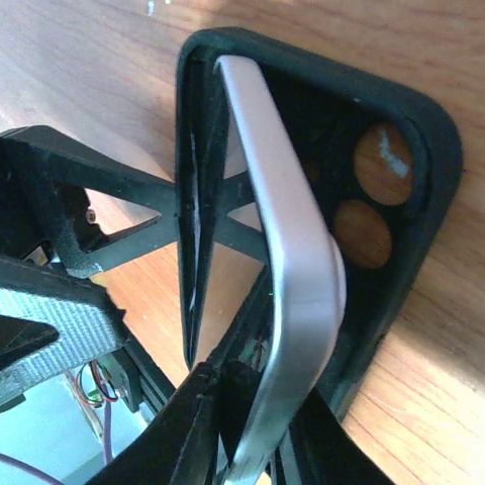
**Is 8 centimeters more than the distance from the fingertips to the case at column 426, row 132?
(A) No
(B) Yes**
B

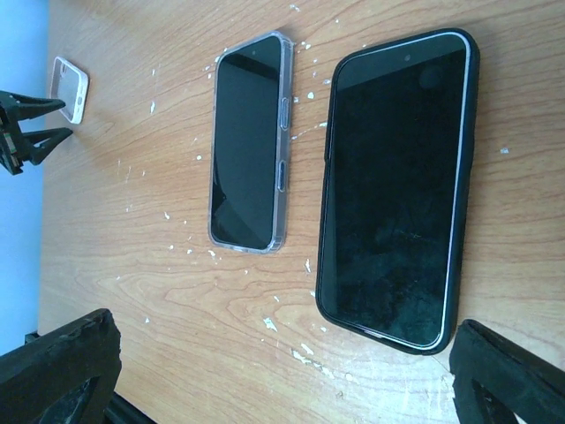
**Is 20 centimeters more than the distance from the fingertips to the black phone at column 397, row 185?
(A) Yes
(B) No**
A

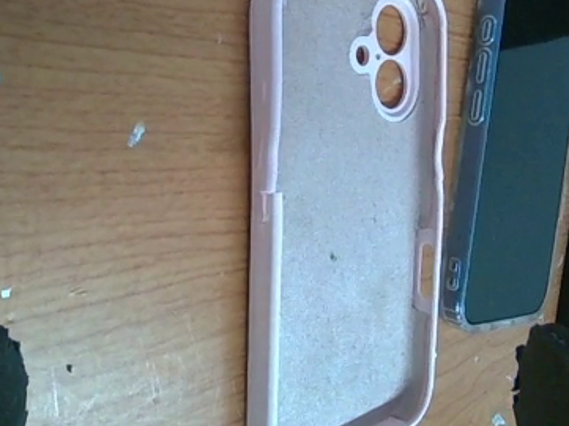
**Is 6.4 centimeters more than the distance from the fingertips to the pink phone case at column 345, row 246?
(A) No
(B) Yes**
A

